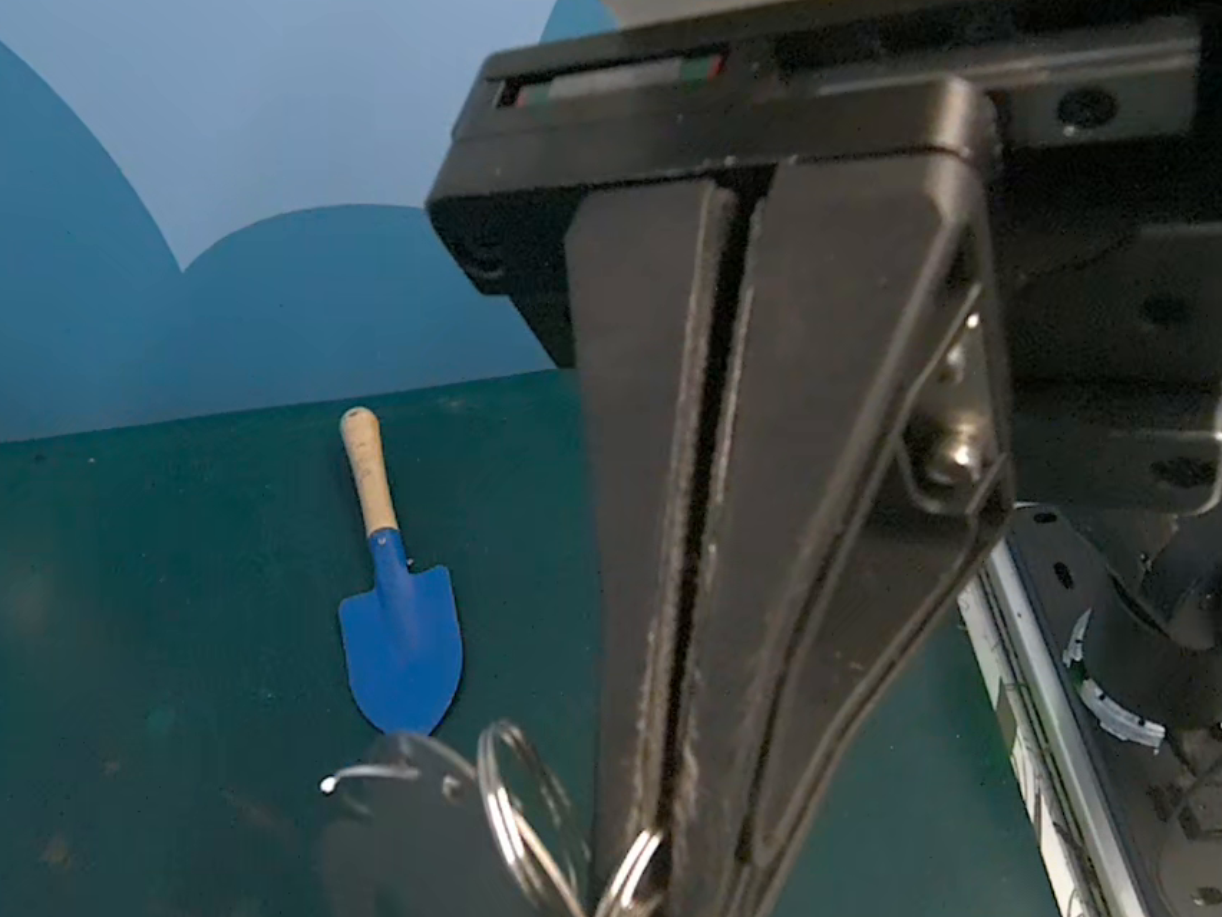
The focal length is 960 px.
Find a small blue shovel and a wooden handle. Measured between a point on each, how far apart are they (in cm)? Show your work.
Small blue shovel: pixel (398, 622), depth: about 49.6 cm
Wooden handle: pixel (360, 429), depth: about 56.7 cm
Offset across the image: about 10.3 cm
Depth offset = 56.7 - 49.6 = 7.1 cm
Straight-line distance = sqrt(offset across the image^2 + depth offset^2) = sqrt(10.3^2 + 7.1^2) = 12.5 cm
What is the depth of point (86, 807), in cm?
45.8
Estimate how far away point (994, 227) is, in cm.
11.4
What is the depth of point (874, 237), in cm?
10.6
